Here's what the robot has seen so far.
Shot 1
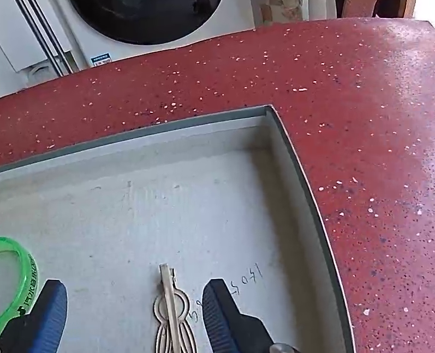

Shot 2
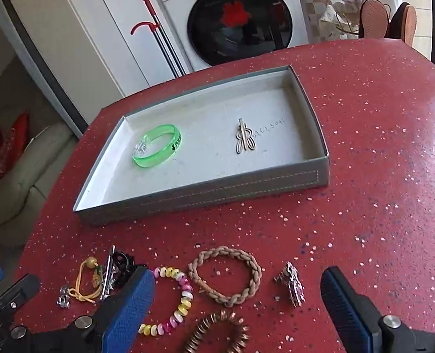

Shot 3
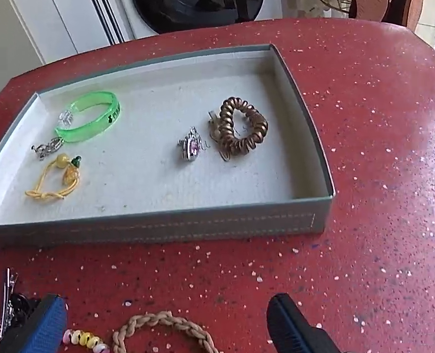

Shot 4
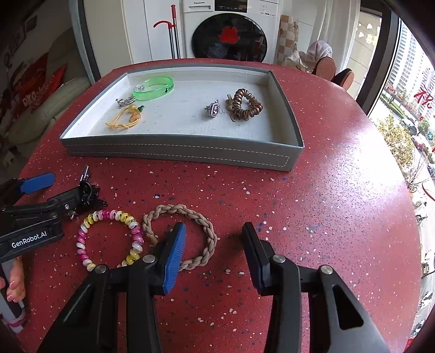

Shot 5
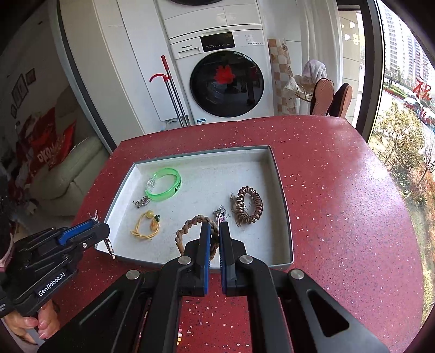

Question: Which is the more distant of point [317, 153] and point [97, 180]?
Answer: Point [97, 180]

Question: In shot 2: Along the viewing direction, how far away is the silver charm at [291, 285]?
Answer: 15.5 cm

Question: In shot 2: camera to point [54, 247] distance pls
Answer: 31.1 cm

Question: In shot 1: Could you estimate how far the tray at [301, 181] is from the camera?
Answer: 18.0 cm

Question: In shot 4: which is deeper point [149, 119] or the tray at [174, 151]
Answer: Point [149, 119]

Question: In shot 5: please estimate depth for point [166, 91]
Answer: 104.4 cm

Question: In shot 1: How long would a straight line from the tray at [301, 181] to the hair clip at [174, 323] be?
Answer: 10.1 cm

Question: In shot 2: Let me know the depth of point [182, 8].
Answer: 99.4 cm

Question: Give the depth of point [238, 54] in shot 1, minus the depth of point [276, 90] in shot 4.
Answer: 12.3 cm

